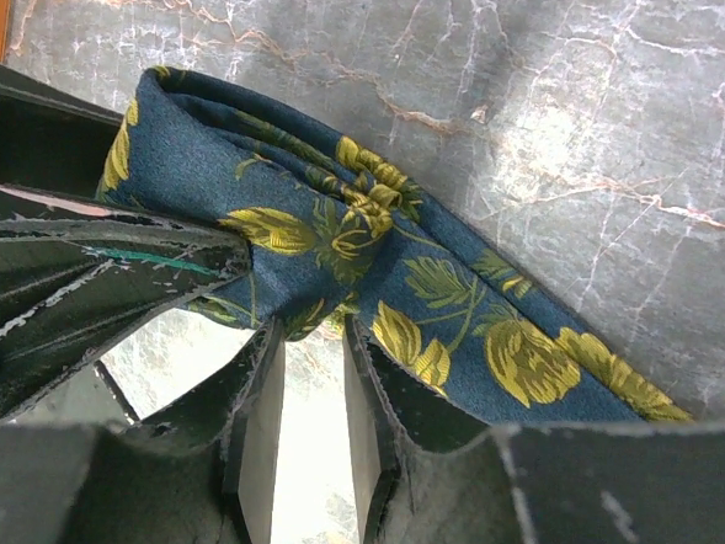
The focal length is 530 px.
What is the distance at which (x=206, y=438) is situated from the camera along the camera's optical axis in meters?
0.069

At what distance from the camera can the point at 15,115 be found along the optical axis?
124mm

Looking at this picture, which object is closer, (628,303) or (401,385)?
(401,385)

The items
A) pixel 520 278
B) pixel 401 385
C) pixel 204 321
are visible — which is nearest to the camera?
pixel 401 385

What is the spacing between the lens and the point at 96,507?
33mm

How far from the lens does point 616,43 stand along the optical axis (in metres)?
0.124

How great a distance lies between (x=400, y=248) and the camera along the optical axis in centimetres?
15.0

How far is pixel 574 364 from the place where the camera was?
0.436 feet

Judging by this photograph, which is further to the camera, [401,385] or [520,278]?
[520,278]

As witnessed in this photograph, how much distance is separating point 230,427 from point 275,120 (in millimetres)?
100

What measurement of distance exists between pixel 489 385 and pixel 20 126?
0.137 metres

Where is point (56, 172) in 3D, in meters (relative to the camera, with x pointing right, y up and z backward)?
(-0.084, 0.027, -0.140)

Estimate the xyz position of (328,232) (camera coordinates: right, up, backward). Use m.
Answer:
(-0.009, 0.010, -0.137)

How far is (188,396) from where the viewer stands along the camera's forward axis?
0.294 feet

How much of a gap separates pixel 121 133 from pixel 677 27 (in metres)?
0.127

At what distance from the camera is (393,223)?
0.493 ft

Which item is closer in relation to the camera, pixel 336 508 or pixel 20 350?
pixel 20 350

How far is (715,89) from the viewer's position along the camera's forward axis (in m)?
0.116

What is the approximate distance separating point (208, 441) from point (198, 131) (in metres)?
0.081

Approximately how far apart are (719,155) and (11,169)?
16.9 cm

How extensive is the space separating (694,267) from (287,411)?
0.458 feet

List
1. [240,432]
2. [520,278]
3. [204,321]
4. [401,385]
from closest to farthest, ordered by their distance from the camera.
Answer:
1. [240,432]
2. [401,385]
3. [520,278]
4. [204,321]

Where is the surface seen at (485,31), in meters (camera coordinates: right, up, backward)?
(0.032, 0.062, -0.140)
